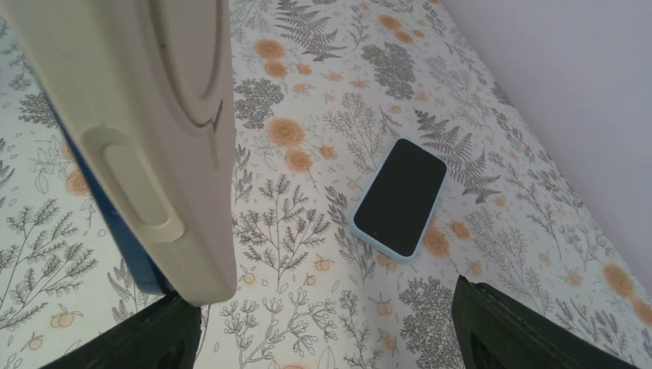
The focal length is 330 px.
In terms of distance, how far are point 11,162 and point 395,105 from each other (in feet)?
1.375

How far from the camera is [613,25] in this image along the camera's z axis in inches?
15.78

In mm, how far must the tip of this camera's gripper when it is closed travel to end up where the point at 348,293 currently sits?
218

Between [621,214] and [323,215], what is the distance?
0.388 meters

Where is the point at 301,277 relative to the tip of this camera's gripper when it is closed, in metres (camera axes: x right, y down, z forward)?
(-0.025, 0.048, 0.205)

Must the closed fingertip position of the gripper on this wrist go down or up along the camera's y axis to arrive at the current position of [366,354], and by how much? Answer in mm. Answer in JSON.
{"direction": "down", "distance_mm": 108}

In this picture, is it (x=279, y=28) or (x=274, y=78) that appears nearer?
(x=274, y=78)

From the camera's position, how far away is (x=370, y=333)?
289 mm

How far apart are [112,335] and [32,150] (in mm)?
330

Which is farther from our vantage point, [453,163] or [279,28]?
[279,28]

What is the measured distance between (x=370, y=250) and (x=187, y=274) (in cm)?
26.9

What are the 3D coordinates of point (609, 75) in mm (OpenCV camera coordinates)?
(354, -140, 411)

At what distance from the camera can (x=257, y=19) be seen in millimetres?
479

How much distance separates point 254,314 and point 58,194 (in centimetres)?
20.0

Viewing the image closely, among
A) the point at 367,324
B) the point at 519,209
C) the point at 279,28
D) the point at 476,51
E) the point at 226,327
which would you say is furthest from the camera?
the point at 476,51

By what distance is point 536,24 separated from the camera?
1.608ft

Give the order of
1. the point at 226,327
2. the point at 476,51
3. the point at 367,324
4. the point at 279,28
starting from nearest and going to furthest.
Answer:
the point at 226,327 → the point at 367,324 → the point at 279,28 → the point at 476,51

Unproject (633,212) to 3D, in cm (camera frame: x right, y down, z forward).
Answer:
(38.0, 3.1, 40.6)

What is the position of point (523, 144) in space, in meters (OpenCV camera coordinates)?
(0.289, -0.063, 0.485)

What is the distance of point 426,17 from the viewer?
2.002 ft

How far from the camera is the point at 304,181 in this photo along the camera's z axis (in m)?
0.355

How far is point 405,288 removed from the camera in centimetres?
32.0

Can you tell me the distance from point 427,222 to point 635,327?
26.3cm

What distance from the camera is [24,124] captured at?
30.9 cm

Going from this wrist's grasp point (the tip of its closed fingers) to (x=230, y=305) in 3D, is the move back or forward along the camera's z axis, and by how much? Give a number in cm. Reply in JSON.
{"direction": "forward", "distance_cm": 17.8}

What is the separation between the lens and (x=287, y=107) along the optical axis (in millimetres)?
404

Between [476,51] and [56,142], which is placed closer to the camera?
[56,142]
